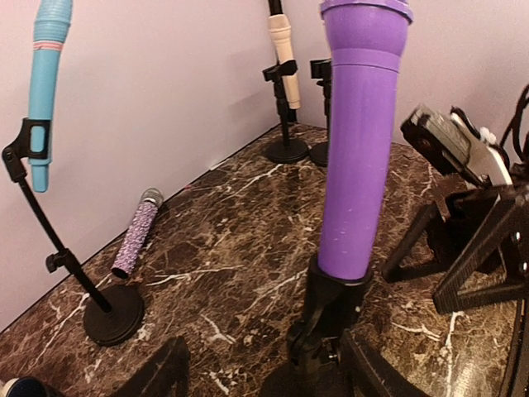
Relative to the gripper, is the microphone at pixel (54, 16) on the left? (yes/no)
yes
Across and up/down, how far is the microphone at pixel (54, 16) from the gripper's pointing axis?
The gripper should go 8.7 inches to the left and 7.2 inches up.
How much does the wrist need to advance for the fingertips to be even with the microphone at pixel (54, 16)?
7.9 inches along the approach axis.
